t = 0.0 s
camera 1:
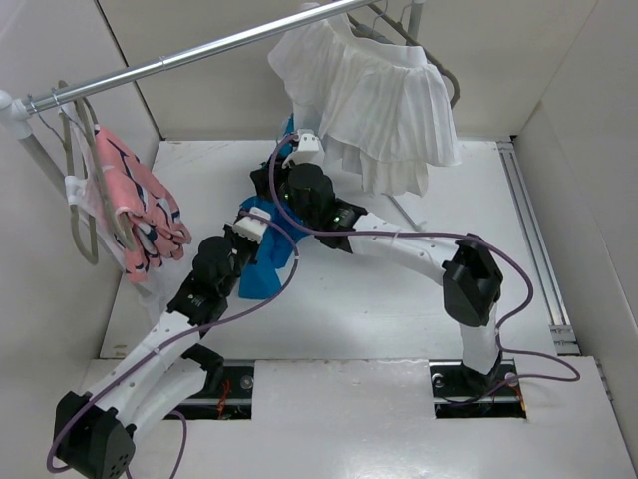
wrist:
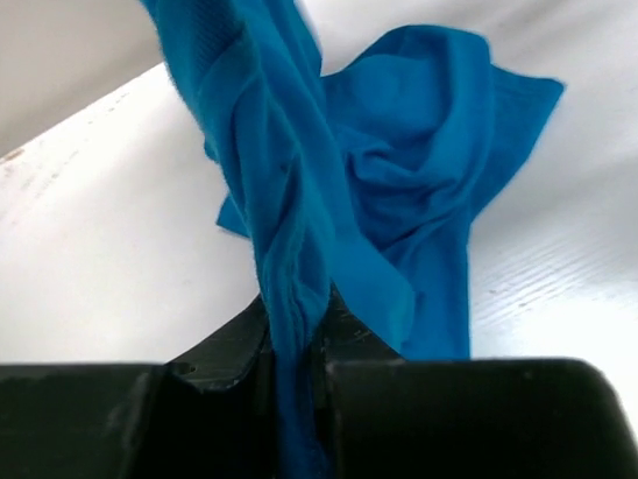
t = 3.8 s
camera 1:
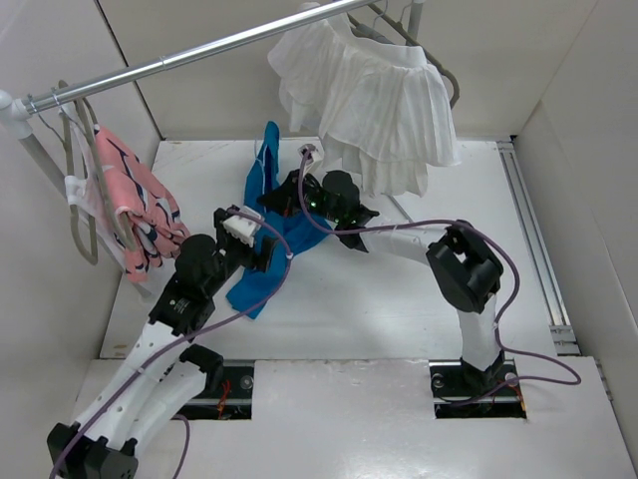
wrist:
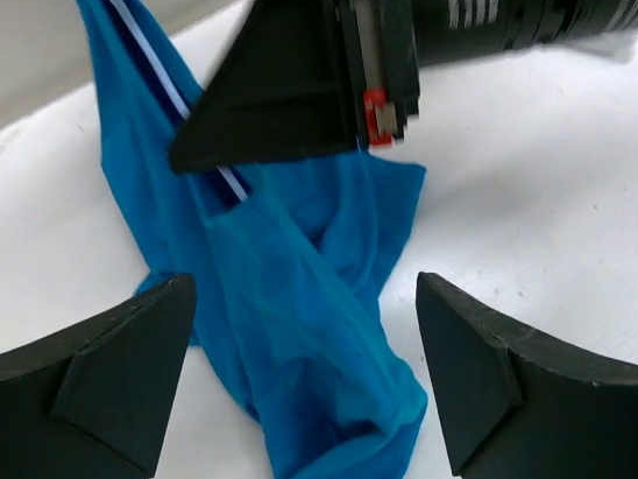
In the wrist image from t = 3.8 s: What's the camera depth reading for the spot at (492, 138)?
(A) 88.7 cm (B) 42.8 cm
(B)
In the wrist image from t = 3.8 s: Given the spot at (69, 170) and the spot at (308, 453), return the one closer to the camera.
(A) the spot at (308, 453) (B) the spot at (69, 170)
(A)
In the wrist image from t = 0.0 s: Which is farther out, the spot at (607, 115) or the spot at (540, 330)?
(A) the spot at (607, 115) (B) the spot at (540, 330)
(A)
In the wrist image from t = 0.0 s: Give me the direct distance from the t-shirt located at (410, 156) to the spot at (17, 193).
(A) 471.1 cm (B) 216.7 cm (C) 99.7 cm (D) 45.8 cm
(D)
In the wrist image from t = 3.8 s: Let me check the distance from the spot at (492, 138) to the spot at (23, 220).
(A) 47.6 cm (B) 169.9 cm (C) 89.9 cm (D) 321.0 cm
(A)
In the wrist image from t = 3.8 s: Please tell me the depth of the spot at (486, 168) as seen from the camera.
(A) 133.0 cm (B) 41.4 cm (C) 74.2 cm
(B)
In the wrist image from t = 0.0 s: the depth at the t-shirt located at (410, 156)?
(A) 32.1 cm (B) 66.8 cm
(A)
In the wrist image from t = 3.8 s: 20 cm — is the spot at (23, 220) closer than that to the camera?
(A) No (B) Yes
(A)
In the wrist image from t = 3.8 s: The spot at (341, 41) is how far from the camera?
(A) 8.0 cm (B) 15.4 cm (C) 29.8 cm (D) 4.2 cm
(B)
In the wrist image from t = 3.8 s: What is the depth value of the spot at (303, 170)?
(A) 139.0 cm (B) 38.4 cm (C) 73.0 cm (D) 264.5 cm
(B)
